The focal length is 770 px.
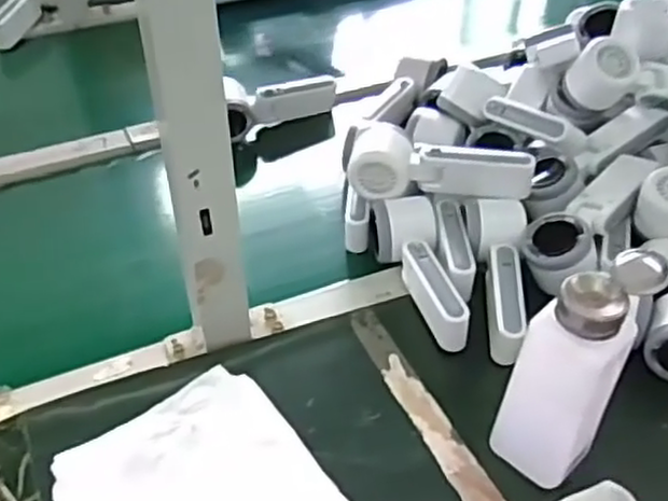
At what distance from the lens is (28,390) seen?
0.60 meters

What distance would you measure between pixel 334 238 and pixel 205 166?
25.0 cm

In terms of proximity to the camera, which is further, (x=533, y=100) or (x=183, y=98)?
(x=533, y=100)

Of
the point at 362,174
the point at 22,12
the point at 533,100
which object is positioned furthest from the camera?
the point at 22,12

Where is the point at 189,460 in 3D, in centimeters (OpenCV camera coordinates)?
(-9.5, 13.7, 49.5)

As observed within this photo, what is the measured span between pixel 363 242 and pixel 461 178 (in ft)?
0.36

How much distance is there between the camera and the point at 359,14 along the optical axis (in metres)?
1.33

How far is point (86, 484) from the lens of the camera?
47.2 centimetres

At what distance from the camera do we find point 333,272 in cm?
74.3

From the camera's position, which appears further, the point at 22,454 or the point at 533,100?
the point at 533,100

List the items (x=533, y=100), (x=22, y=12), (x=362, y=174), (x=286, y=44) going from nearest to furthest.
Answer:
1. (x=362, y=174)
2. (x=533, y=100)
3. (x=22, y=12)
4. (x=286, y=44)

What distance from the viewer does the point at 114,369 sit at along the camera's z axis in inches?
24.59

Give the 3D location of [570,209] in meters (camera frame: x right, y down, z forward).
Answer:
(0.214, -0.037, 0.696)

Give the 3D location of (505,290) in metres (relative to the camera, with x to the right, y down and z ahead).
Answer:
(0.142, 0.033, 0.634)

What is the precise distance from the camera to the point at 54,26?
110.1cm

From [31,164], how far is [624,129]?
62.9cm

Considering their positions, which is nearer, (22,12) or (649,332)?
(649,332)

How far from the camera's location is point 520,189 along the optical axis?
71.1 cm

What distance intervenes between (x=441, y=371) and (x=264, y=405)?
16.6 cm

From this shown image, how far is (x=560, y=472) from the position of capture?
53.3 cm

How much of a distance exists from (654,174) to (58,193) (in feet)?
2.02

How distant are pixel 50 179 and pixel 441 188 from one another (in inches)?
17.17

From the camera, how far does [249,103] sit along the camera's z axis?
86.9cm
